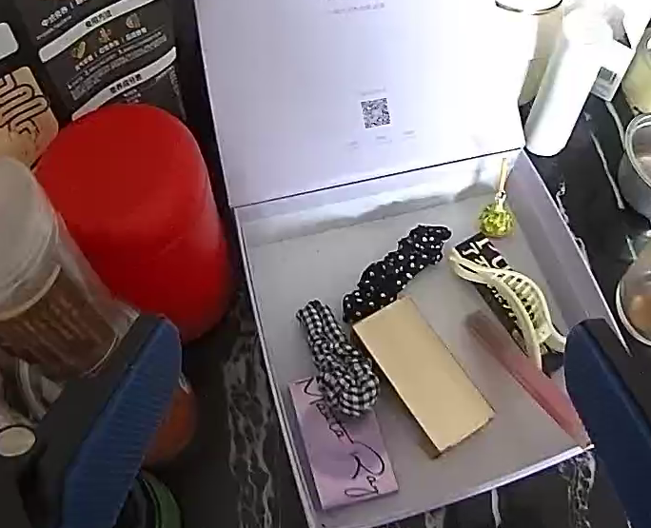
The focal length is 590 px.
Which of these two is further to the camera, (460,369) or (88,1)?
(460,369)

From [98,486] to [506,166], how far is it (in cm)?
40.7

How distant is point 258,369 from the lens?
1.329ft

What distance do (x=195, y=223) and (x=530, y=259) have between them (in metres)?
0.262

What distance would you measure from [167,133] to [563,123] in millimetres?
332

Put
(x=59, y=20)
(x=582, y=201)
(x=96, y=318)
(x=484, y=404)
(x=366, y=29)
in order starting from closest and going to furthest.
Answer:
(x=96, y=318)
(x=59, y=20)
(x=484, y=404)
(x=366, y=29)
(x=582, y=201)

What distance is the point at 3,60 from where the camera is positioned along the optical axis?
0.942 ft

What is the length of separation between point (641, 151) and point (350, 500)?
1.269ft

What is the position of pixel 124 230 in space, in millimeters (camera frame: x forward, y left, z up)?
(286, 103, 14)

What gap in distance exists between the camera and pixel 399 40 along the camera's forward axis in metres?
0.394

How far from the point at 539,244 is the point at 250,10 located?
0.908 feet

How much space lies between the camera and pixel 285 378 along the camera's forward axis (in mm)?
398

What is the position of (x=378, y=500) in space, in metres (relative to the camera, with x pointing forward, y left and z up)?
(0.358, -0.032, -0.155)

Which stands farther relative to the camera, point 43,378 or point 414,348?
point 414,348

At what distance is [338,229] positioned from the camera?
451 millimetres

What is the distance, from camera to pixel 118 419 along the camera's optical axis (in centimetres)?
9.4

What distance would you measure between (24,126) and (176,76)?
113 mm

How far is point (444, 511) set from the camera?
35.7 cm

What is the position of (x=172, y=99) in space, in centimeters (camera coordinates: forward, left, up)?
(38.2, 10.7, 11.0)

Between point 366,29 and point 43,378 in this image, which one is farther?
point 366,29

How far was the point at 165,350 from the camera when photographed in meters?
0.114

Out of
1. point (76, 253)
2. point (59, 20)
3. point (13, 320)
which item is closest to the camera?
point (13, 320)

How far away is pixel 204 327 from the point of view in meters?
0.400
